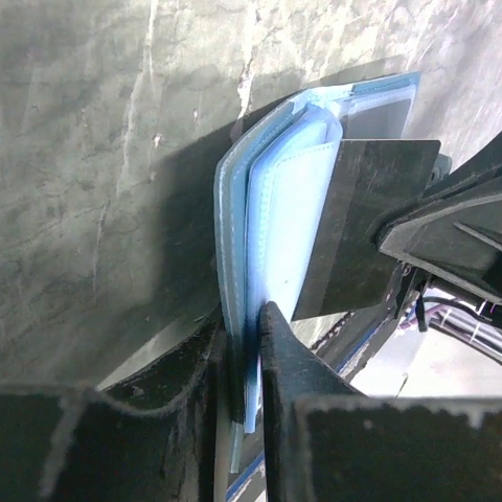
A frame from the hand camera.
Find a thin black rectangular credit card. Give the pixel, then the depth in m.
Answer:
[369, 209], 0.181 m
